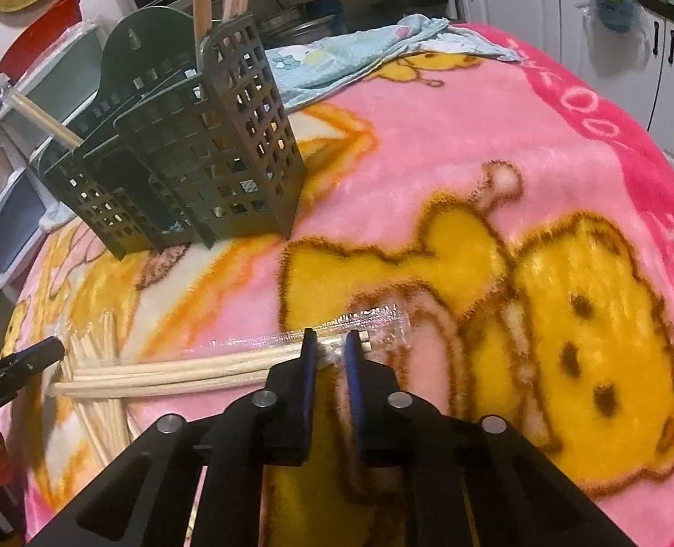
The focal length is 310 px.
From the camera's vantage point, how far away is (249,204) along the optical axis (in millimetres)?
160

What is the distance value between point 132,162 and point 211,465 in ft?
0.518

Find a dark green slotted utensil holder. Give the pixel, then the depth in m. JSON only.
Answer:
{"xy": [194, 161], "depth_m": 0.135}

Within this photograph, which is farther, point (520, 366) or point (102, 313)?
point (102, 313)

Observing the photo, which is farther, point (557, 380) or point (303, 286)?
point (303, 286)

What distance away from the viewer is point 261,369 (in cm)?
12.9

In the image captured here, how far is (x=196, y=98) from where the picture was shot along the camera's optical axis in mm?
104

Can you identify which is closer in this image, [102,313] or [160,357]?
[160,357]

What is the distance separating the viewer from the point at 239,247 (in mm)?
182

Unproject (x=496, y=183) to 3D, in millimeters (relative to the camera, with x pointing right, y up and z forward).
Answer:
(88, 49, 147)

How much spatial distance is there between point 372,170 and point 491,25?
125.9 cm

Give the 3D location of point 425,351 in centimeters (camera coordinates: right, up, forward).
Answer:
(3.7, -3.2, 12.1)

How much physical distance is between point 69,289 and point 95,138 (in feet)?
0.602

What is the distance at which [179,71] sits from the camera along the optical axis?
0.485ft

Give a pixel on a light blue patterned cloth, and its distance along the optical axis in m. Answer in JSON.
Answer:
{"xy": [359, 55], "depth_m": 0.288}

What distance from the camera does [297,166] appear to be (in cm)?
19.2

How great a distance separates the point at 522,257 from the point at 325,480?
0.436 feet

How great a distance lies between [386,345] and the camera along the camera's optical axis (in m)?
0.127

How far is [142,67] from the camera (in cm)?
14.4
